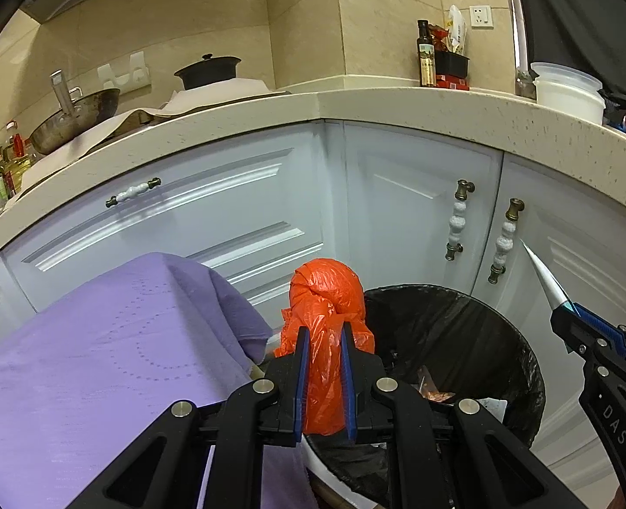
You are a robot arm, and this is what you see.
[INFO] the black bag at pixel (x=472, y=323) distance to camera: 29.6 cm
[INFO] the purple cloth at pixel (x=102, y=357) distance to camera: 18.3 cm
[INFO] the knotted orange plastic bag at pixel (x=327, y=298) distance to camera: 13.2 cm
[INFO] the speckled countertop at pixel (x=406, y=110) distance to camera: 31.6 cm
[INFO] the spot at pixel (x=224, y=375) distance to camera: 21.2 cm
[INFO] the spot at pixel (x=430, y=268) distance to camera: 42.0 cm
